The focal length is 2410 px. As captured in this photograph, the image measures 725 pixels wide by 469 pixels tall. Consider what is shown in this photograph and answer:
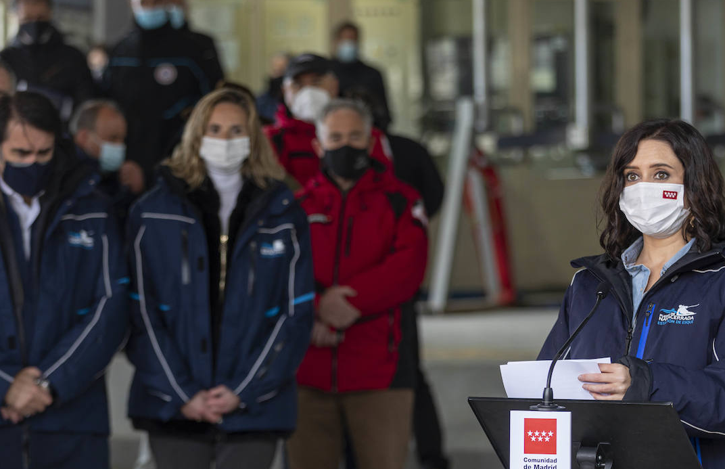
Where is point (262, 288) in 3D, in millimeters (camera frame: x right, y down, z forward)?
(-307, 165, 7351)

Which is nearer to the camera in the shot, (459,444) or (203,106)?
(203,106)

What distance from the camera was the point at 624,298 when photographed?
482 centimetres

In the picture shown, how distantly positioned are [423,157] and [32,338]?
3.37 metres

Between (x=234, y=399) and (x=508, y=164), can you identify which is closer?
(x=234, y=399)

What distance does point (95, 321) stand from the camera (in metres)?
7.06

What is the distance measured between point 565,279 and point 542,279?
217mm

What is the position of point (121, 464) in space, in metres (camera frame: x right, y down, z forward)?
(-1.30, 1.24, 12.90)

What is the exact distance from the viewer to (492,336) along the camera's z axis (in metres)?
16.2

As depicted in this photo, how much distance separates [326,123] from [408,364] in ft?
2.97

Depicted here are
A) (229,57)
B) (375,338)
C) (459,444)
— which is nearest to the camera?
(375,338)

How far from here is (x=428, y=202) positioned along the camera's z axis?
32.8 feet

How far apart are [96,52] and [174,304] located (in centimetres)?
917

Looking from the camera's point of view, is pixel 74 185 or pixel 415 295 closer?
pixel 74 185

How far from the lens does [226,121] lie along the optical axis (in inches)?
295

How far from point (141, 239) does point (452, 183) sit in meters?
10.4

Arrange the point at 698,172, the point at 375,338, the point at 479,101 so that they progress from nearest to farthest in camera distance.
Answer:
1. the point at 698,172
2. the point at 375,338
3. the point at 479,101

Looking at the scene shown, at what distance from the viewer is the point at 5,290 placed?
6848mm

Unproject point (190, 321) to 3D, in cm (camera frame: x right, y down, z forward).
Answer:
(-52, 26, 722)

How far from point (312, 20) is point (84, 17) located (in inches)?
153

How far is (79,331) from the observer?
6994mm

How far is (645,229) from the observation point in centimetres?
487

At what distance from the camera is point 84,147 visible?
9942mm
